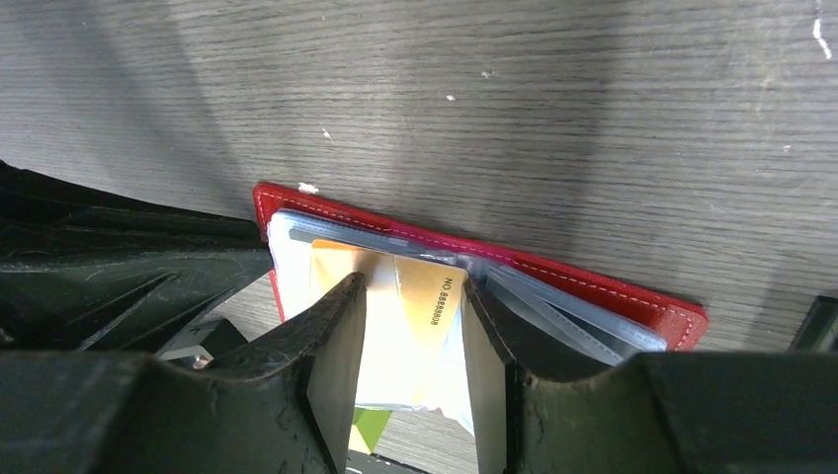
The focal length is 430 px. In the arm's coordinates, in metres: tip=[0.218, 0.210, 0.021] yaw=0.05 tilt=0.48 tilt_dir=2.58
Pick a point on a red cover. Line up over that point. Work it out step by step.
Red cover: pixel (673, 316)
Spot straight below the gripper: (415, 282)
Gap right in the picture ≈ 0.081 m
Gap up in the picture ≈ 0.007 m, after correcting for the viewing angle (in raw pixels, the point is below the landing spot)
Picture right, in the arm's axes = (cos(yaw), sin(yaw)) = (cos(0.05), sin(0.05)) = (0.999, 0.050)
Picture up, in the arm's axes = (-sin(yaw), cos(yaw)) = (-0.050, 0.999)
Move = gap right * picture right + gap up * picture up = 0.081 * (0.999, 0.050) + 0.007 * (-0.050, 0.999) = (0.081, 0.011) m
Goal = tip + move = (0.218, 0.210) + (0.081, 0.011) = (0.299, 0.221) m
Length of the move = sqrt(0.081^2 + 0.011^2) = 0.082 m
Already lined up (within 0.02 m)? 0.082 >= 0.02, so no
